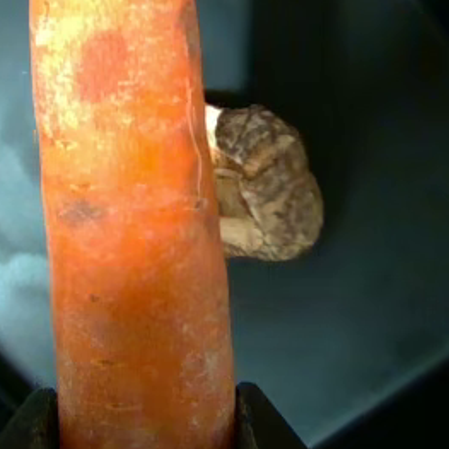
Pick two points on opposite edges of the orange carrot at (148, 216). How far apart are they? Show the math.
Real span: about 2.5 cm
Edge pixels: (47, 224), (218, 212)
Span in pixels = sqrt((218 - 47)^2 + (224 - 212)^2) = 171 px
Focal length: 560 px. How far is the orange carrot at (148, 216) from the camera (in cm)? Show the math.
Depth = focal length * real span / span in pixels = 560 * 2.5 / 171 = 8.2 cm
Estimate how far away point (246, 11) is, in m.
0.146
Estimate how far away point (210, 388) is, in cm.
8.0
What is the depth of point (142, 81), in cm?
7.6
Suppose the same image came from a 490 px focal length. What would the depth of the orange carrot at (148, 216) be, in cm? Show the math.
Depth = focal length * real span / span in pixels = 490 * 2.5 / 171 = 7.2 cm
